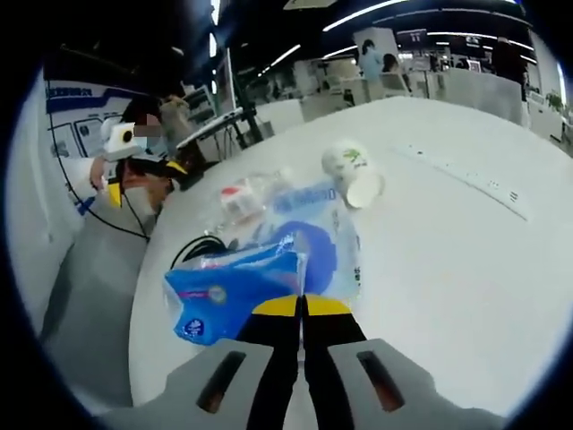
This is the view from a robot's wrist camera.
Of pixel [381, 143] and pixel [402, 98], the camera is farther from pixel [402, 98].
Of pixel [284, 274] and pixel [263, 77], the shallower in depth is pixel [284, 274].
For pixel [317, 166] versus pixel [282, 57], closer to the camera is pixel [317, 166].
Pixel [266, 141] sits 66.0 cm from the camera.
